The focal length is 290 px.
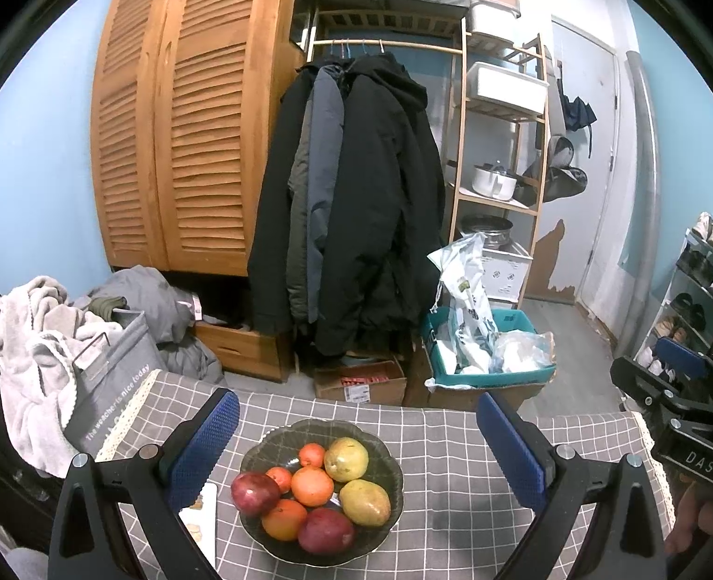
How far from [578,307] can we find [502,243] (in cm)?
136.9

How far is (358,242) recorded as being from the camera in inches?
23.40

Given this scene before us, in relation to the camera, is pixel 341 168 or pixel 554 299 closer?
pixel 341 168

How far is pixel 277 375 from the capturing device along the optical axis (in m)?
0.96

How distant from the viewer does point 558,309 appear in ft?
5.32

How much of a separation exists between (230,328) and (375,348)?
51.8 centimetres

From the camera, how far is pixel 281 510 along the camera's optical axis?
0.930 feet

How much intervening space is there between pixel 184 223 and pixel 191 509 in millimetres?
746

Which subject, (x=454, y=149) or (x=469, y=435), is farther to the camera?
(x=454, y=149)

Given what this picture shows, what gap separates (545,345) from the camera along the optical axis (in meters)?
0.61

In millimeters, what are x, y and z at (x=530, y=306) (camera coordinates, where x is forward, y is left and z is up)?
(1630, -1137, -95)

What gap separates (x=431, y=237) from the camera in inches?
26.83

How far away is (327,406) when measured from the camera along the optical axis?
0.49 m

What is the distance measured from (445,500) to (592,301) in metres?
1.95

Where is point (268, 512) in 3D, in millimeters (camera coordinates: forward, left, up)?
(280, 116, -290)

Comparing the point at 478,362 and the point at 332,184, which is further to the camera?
the point at 478,362

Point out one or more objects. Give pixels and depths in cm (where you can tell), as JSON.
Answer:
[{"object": "grey laundry bag", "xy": [111, 389]}, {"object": "dark glass bowl", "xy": [392, 497]}, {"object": "shoe rack", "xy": [704, 291]}, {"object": "grey checked tablecloth", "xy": [456, 464], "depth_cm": 38.4}]

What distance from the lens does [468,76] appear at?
0.64 metres
